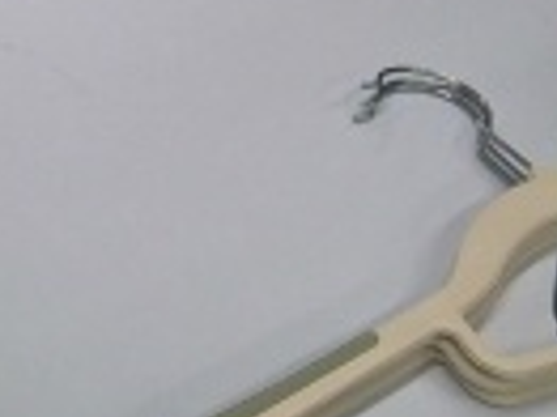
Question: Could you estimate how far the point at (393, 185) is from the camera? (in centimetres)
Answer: 37.8 centimeters

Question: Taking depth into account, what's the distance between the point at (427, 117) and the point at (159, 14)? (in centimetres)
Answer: 13.3 centimeters

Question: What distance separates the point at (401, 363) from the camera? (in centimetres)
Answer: 31.3 centimeters

